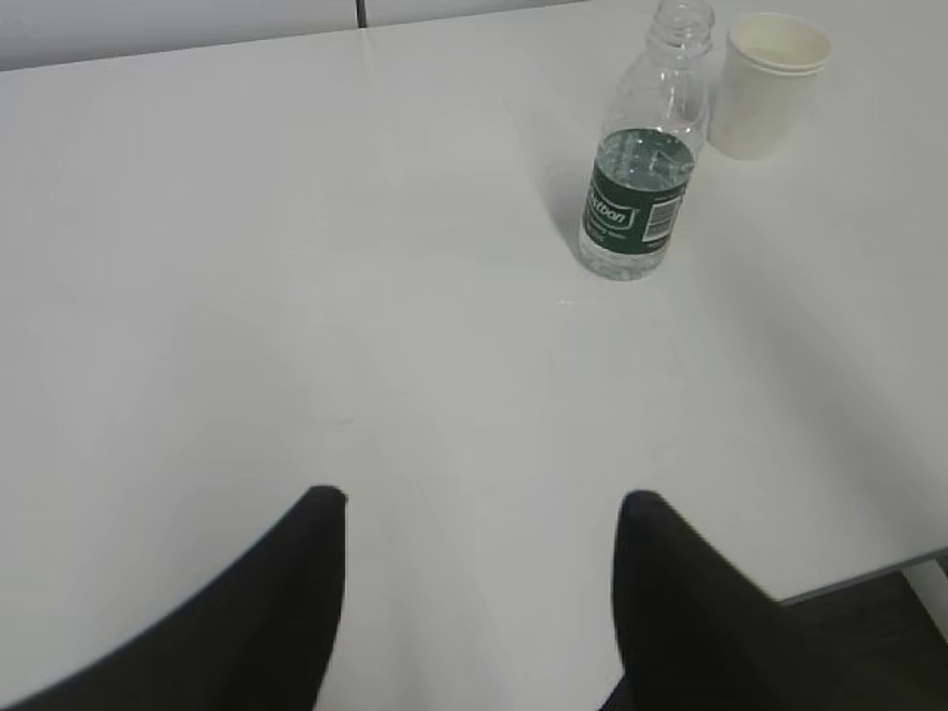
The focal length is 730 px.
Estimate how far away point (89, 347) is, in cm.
42.8
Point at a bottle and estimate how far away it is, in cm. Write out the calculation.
Pixel: (640, 163)
Opposite edges: (605, 121), (698, 154)
Size in pixels = sqrt((698 - 605)**2 + (154 - 121)**2) = 99 px
True size ~ 5.5 cm
Depth = focal length * true size / size in pixels = 730 * 5.5 / 99 = 40.6 cm
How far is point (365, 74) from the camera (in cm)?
62.2
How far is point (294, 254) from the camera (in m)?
0.48
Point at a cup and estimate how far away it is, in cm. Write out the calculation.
Pixel: (768, 85)
Opposite edges: (724, 67), (803, 107)
Size in pixels = sqrt((803 - 724)**2 + (107 - 67)**2) = 89 px
True size ~ 6.4 cm
Depth = focal length * true size / size in pixels = 730 * 6.4 / 89 = 52.5 cm
